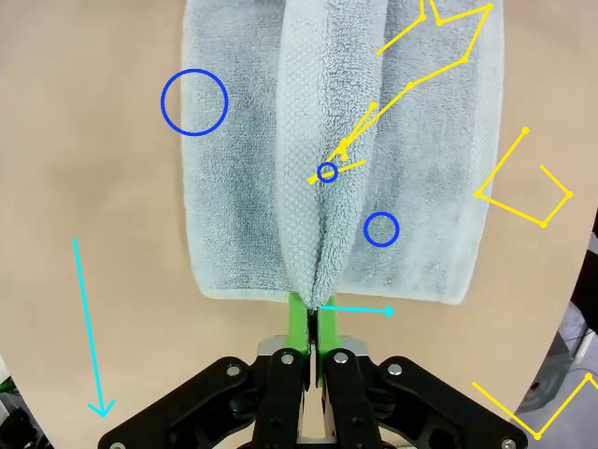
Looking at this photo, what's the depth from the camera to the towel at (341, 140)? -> Roughly 126 millimetres from the viewpoint.
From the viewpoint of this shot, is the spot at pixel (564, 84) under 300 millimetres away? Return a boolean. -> True
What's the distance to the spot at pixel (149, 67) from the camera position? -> I'd say 176 millimetres.
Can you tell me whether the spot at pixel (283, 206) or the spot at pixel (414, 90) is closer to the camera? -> Going with the spot at pixel (283, 206).
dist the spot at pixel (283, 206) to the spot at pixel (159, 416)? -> About 89 millimetres.
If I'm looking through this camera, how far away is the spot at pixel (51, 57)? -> 173 millimetres or so.
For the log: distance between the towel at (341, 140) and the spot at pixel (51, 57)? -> Around 220 millimetres.
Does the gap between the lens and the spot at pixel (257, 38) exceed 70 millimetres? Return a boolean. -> True
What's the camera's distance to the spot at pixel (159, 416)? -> 78 millimetres from the camera.
